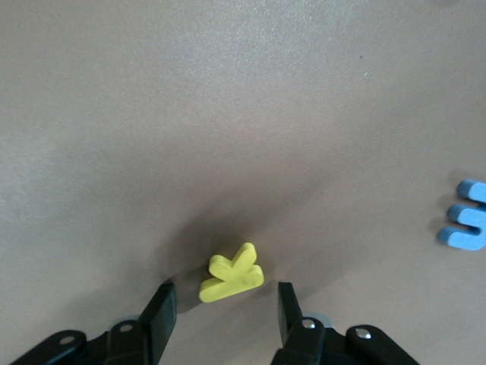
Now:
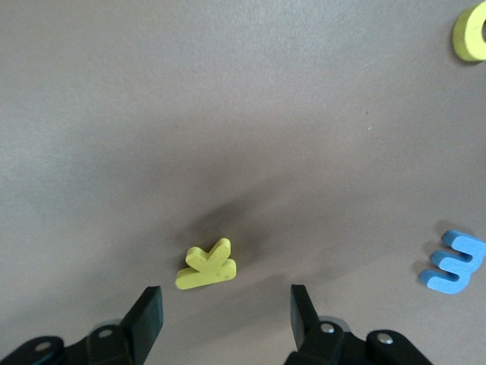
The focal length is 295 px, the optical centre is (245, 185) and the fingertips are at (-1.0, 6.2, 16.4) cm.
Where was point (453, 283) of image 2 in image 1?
[476, 237]
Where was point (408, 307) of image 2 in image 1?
[431, 273]
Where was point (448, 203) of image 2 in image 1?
[458, 150]
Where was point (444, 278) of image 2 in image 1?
[465, 233]
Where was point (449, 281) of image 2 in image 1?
[472, 236]
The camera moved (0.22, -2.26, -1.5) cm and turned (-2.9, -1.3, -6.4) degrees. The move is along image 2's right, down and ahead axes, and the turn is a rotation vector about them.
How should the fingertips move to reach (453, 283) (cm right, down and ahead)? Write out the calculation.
Match in image 1: (476, 237)
Lens distortion: small
Without the rotation = (476, 237) rotated by (2.9, 1.3, 6.4) degrees = (478, 248)
Parallax in y = 248 - 283 = -35 px
Pixels from centre = 248 - 185 = 63 px
Depth = (focal length × move down - pixels from centre × move ahead) / parallax = (295 × (-2.26) - 63 × (-1.5)) / (-35) = (-666.7 - (-94.5)) / (-35) = -572.2 / (-35) = 16.3 cm
Right of the camera = (x - centre x) × depth / focal length = (453 - 245) × 16.3 / 295 = 11.5 cm
Down from the camera = (y - centre y) × depth / focal length = (283 - 185) × 16.3 / 295 = 5.4 cm
Offset = (right, down, depth) - fingertips = (11.5, 5.4, 16.3) - (-1.0, 6.2, 16.4) = (12.5, -0.8, -0.1) cm
Would closing now pinch that exact spot? no
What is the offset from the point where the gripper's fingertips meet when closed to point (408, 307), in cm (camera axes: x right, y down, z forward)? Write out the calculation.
Match in image 1: (431, 273)
Lens distortion: small
Without the rotation = (431, 273) rotated by (2.9, 1.3, 6.4) degrees = (427, 279)
Parallax in y = 279 - 307 = -28 px
Pixels from centre = 279 - 185 = 94 px
Depth = (focal length × move down - pixels from centre × move ahead) / parallax = (295 × (-2.26) - 94 × (-1.5)) / (-28) = (-666.7 - (-141)) / (-28) = -525.7 / (-28) = 18.8 cm
Right of the camera = (x - centre x) × depth / focal length = (408 - 245) × 18.8 / 295 = 10.4 cm
Down from the camera = (y - centre y) × depth / focal length = (307 - 185) × 18.8 / 295 = 7.8 cm
Offset = (right, down, depth) - fingertips = (10.4, 7.8, 18.8) - (-1.0, 6.2, 16.4) = (11.4, 1.6, 2.4) cm
Would closing now pinch that exact spot? no
